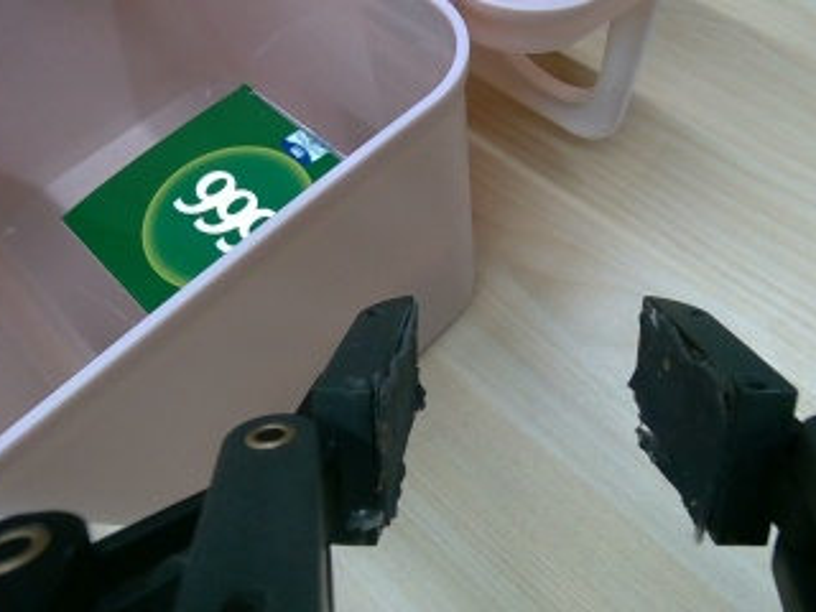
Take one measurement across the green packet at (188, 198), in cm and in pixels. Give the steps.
Real span ≈ 7.2 cm
Edge pixels: (106, 263), (289, 120)
Span in the image = √((289 - 106)² + (263 - 120)²) = 232 px
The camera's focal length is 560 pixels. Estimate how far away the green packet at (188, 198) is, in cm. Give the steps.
Depth = focal length × real span / span in the image = 560 × 7.2 / 232 = 17.4 cm
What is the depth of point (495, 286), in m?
0.24
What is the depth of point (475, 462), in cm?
21.2
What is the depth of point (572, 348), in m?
0.23
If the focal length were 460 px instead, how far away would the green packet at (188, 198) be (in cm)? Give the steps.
Depth = focal length × real span / span in the image = 460 × 7.2 / 232 = 14.3 cm
